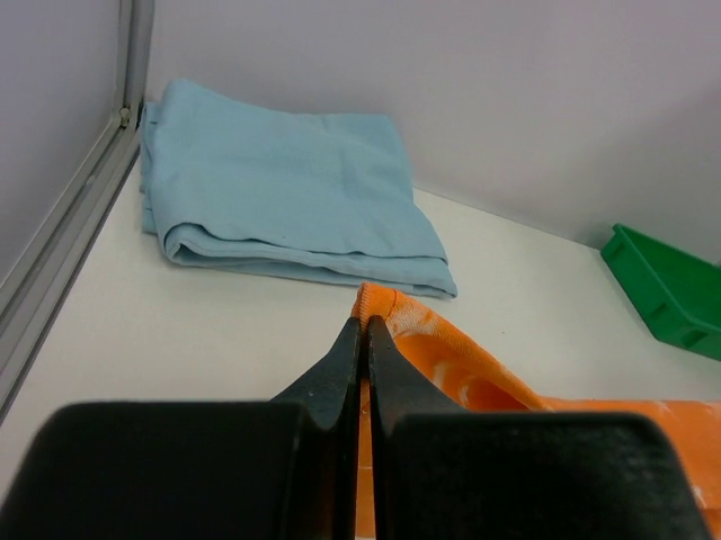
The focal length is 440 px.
Find the distance between the surface at (205, 30) and the camera. Tell me briefly.
Answer:
547 millimeters, roughly.
Give me the difference in range between the surface at (704, 137) and the surface at (219, 41), the first being farther. Tell me briefly.
Answer:
Estimated 181 millimeters.
Can you tell if the surface at (79, 381) is closer to the camera than the surface at (144, 179)?
Answer:
yes
Depth estimate for the surface at (141, 367), please. Tell me briefly.
Answer:
The surface at (141, 367) sits about 316 millimeters away.
